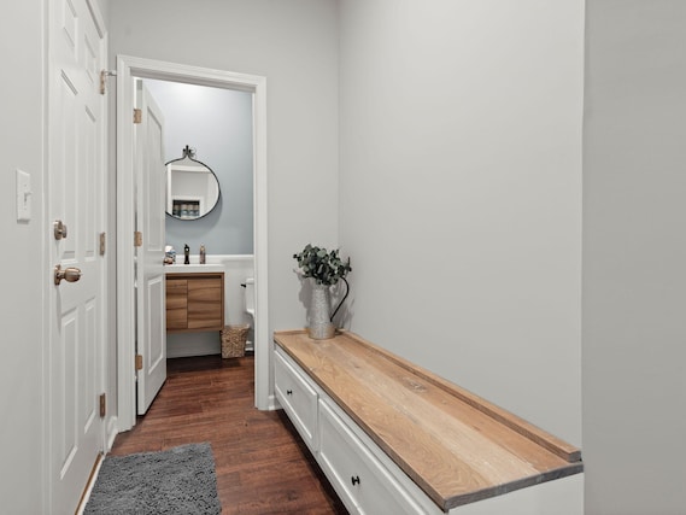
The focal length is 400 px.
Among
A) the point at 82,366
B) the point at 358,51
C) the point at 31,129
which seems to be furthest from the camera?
the point at 358,51

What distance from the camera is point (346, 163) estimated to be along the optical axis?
2.59 metres

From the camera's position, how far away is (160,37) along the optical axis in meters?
2.31

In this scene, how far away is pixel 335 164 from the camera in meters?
2.72

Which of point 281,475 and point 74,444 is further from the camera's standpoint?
point 281,475

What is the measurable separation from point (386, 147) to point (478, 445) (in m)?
1.45

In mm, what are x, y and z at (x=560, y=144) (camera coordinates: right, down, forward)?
(606, -317, 1137)

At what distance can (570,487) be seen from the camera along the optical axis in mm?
1055

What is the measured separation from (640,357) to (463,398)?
65 cm

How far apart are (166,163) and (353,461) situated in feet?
11.5

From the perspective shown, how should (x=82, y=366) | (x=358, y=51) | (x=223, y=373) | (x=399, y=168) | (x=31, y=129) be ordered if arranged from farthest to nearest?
(x=223, y=373) > (x=358, y=51) > (x=399, y=168) > (x=82, y=366) > (x=31, y=129)

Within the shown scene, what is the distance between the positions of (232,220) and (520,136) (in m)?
3.38

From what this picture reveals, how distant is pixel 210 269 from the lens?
11.7 ft

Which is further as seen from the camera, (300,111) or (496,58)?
(300,111)

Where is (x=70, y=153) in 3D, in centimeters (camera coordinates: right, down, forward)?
(-102, -39, 148)

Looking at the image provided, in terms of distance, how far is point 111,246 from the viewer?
2.21m

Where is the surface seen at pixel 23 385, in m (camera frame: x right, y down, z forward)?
(-0.81, 0.32, 1.00)

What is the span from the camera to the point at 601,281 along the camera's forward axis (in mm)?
1029

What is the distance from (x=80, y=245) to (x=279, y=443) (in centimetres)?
137

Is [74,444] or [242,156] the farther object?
[242,156]

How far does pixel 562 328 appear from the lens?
3.73ft

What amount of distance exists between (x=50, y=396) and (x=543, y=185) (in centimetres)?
159

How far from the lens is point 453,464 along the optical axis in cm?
105
